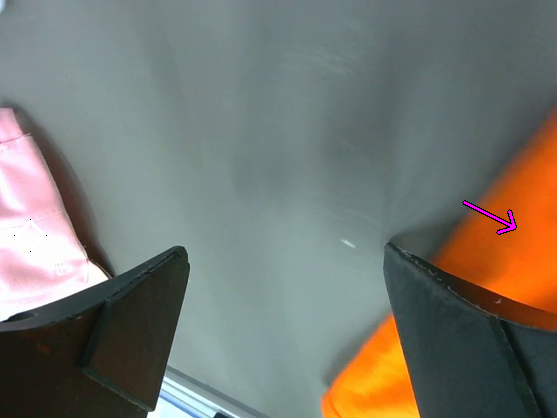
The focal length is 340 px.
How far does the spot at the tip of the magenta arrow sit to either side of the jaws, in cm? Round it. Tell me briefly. 8 cm right or so.
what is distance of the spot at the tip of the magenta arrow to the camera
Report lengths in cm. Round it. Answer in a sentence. It's 11 cm away.
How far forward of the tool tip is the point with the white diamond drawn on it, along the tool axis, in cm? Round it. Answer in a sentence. It's 7 cm.
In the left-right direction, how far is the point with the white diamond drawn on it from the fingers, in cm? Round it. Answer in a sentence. It's 20 cm left.
